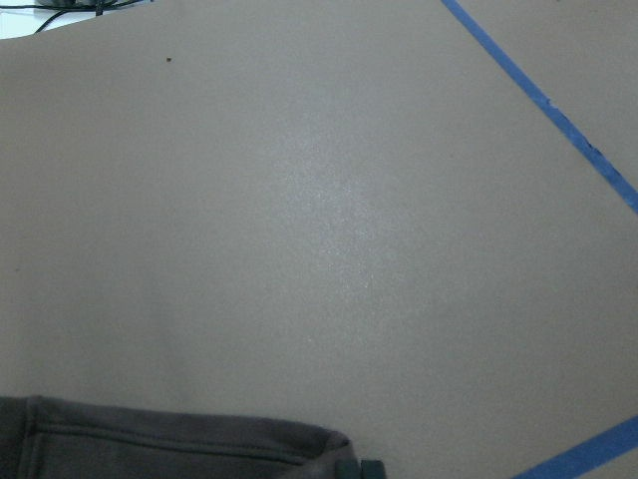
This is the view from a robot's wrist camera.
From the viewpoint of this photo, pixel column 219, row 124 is 29.8 centimeters away.
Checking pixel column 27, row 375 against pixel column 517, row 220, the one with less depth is pixel column 27, row 375.
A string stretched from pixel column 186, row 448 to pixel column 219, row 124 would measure 19.2 centimeters.
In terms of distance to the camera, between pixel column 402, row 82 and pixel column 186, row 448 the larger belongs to pixel column 402, row 82.
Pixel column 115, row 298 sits 23.6 centimeters from the camera.
